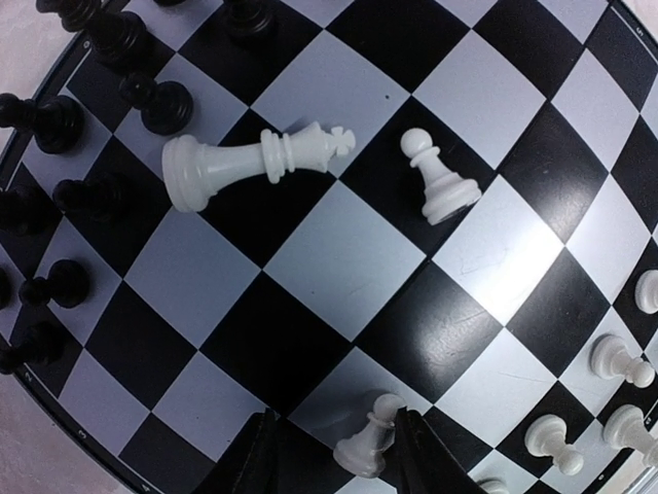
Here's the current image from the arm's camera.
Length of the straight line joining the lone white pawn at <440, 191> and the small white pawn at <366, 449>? roughly 7.2cm
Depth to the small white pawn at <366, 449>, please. roughly 9.2cm
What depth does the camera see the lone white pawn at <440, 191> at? roughly 8.3cm
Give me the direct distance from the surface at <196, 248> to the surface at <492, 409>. roughly 10.2cm
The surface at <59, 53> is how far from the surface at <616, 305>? roughly 23.7cm
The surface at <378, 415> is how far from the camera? roughly 9.6cm
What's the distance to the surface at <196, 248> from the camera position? roughly 9.7cm
